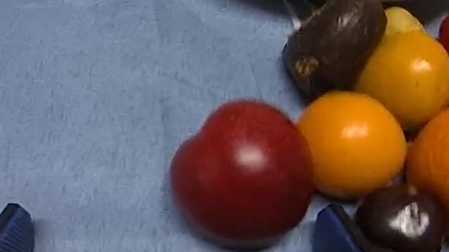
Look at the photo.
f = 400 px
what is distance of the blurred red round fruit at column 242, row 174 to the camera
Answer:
Roughly 3.9 in
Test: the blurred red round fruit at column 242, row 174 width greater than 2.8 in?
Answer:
No
